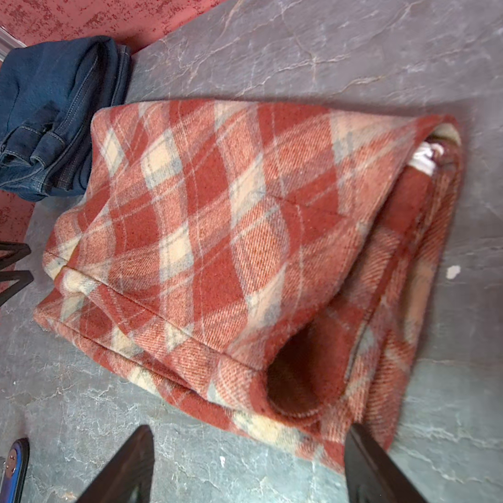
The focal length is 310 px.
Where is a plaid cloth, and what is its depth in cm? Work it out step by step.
Location: (241, 257)
Edge pixels: (199, 418), (282, 103)
Size in the image = sqrt((282 - 199)**2 + (418 - 103)**2) = 326 px
Real size ~ 22.1 cm
Distance = focal length * real size / size in the image = 310 * 22.1 / 326 = 21.0 cm
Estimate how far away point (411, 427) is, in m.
0.156
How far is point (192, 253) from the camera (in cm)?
26.4
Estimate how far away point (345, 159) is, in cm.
18.2
